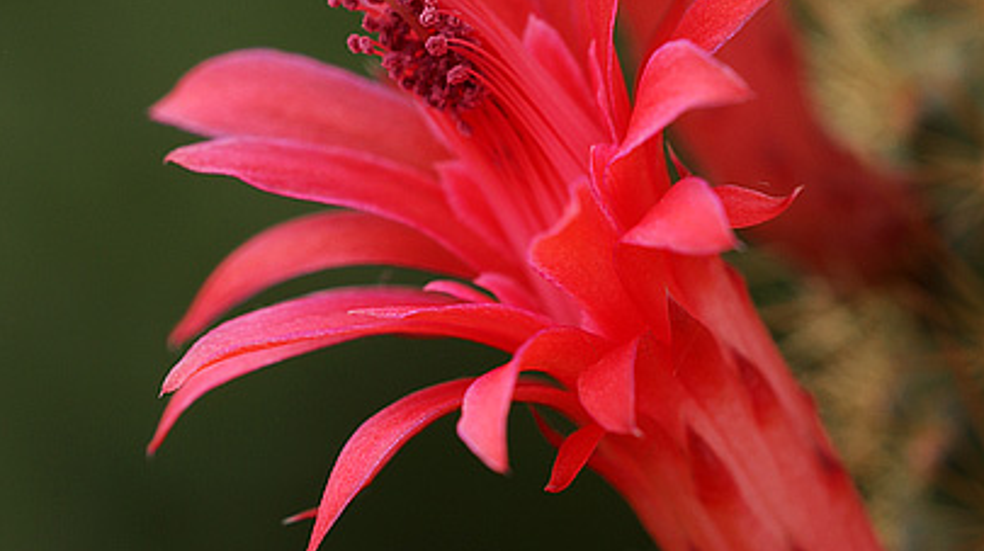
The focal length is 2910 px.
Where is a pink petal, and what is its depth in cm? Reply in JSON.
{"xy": [336, 326], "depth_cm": 12.1}
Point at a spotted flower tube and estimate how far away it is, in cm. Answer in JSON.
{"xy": [603, 336], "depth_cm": 12.4}
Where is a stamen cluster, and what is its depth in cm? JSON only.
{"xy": [406, 27], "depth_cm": 12.8}
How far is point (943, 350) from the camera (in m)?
0.16
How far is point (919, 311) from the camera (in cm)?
16.2
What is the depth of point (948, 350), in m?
0.16
